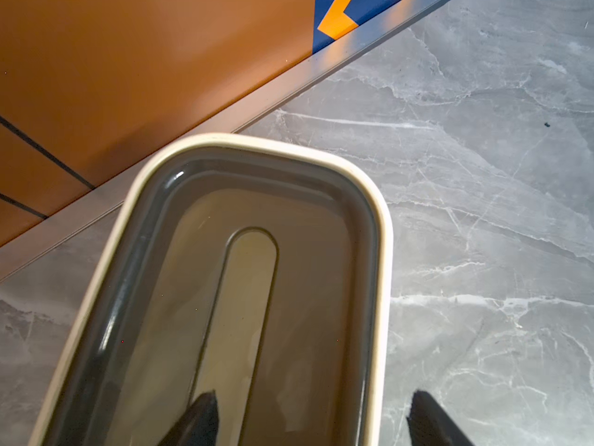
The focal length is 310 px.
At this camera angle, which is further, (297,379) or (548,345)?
(548,345)

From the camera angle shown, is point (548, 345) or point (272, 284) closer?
point (272, 284)

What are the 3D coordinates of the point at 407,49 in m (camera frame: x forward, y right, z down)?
(0.259, 0.093, -0.135)

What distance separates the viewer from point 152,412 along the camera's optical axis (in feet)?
0.378

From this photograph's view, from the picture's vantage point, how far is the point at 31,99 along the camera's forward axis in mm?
169

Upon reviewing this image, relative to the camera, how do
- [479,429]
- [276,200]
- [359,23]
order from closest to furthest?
[276,200]
[479,429]
[359,23]

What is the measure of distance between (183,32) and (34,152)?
0.352 ft

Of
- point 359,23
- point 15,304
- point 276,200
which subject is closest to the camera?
point 276,200

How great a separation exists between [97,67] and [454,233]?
232mm

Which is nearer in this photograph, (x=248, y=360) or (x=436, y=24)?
(x=248, y=360)

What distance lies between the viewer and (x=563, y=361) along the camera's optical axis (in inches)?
7.07

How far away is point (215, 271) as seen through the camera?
13.1cm

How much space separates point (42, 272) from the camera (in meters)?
0.203

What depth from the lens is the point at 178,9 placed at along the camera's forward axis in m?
0.181

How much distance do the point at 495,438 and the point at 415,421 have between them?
129 mm

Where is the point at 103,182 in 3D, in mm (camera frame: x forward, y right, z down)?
(237, -138, -27)

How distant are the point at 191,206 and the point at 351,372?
9.2cm

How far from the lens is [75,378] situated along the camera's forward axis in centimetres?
11.7

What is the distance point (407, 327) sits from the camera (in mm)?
188

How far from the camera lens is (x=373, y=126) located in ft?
0.772

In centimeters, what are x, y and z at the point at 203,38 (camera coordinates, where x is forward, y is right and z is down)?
(20.4, -5.8, -10.8)

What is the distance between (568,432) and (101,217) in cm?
31.1
